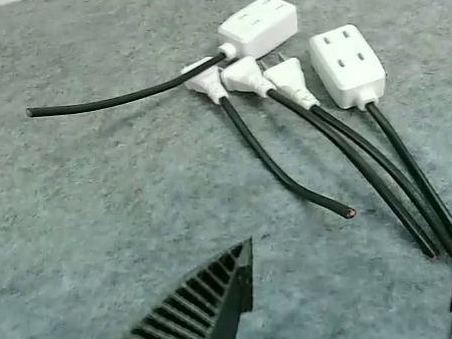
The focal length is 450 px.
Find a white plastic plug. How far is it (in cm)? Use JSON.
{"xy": [350, 70], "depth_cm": 24.9}
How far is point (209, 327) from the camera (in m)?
0.097
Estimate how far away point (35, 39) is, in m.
0.356
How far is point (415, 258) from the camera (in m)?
0.198
